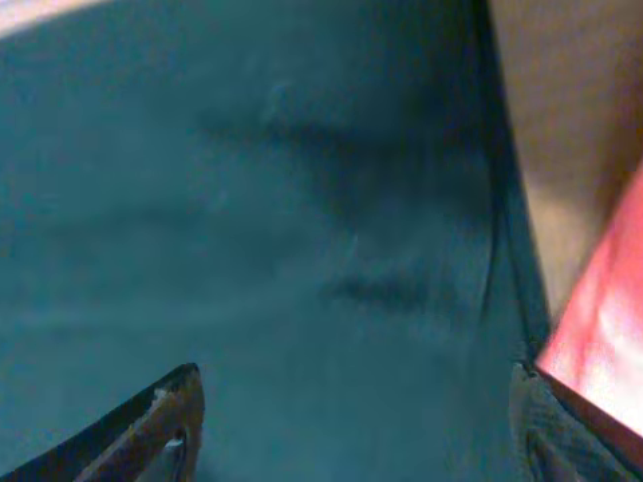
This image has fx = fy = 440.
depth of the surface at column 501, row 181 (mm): 144
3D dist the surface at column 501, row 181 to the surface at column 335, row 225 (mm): 62
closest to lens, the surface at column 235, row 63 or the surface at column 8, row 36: surface at column 235, row 63
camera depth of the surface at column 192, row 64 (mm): 179
